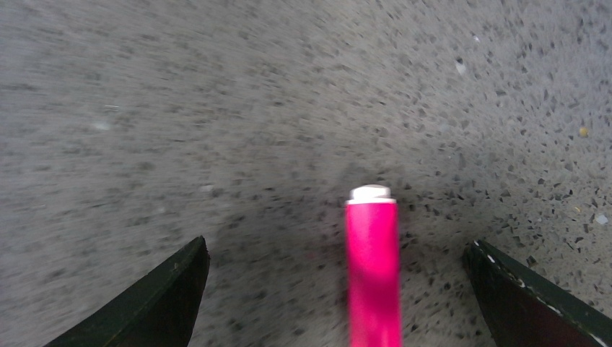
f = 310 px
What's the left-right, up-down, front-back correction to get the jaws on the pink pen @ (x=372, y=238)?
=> 1.2 cm right, then 0.7 cm up, then 0.2 cm back
